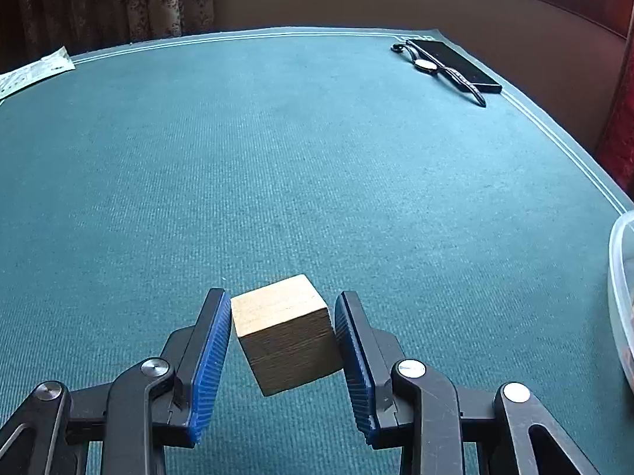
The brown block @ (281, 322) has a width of 27 mm.
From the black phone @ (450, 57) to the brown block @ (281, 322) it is 508 mm.
